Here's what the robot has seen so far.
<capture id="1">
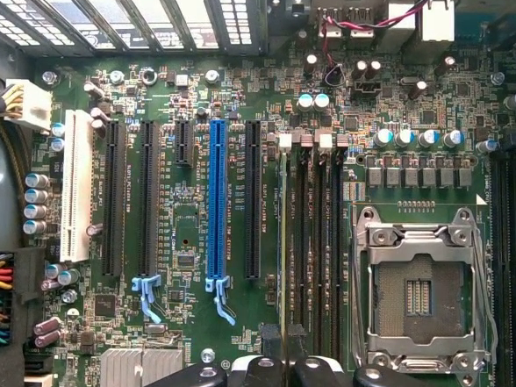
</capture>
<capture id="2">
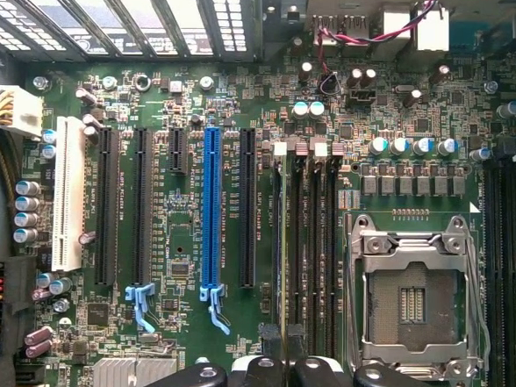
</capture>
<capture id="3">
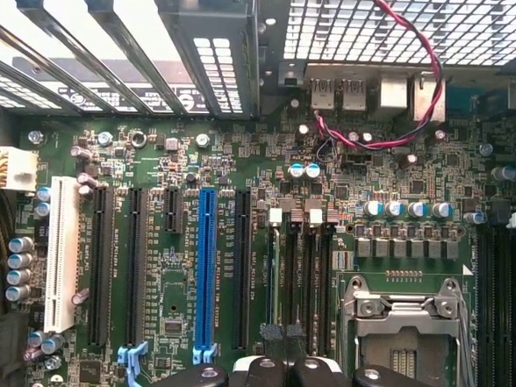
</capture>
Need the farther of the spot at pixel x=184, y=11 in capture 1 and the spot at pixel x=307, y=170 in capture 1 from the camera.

The spot at pixel x=307, y=170 in capture 1

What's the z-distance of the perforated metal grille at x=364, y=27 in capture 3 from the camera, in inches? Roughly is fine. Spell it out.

Six inches

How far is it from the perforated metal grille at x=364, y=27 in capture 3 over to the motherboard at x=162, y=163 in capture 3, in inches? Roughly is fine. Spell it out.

Five inches

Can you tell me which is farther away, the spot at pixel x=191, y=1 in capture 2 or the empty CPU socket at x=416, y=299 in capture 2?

The empty CPU socket at x=416, y=299 in capture 2

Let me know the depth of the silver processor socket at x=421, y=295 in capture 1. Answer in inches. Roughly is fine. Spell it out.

Eight inches

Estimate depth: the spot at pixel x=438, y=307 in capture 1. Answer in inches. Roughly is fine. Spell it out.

Eight inches

